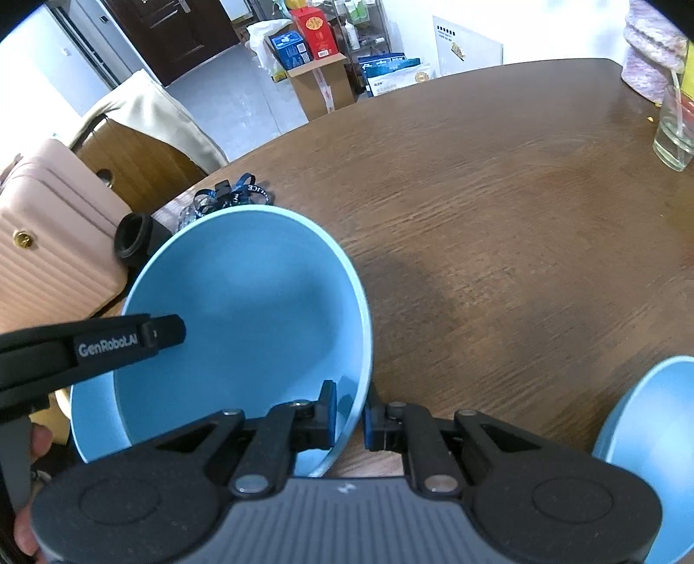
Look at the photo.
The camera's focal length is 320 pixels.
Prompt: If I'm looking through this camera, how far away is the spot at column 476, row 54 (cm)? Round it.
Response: About 84 cm.

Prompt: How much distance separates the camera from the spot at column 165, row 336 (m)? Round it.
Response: It's about 0.14 m away.

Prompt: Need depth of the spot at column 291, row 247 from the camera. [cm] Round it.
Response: Around 16 cm.

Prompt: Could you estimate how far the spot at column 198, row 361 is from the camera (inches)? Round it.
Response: I'd estimate 7 in.

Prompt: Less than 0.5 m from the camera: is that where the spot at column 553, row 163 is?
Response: Yes

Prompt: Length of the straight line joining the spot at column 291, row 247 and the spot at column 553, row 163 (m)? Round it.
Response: Estimated: 0.33 m.

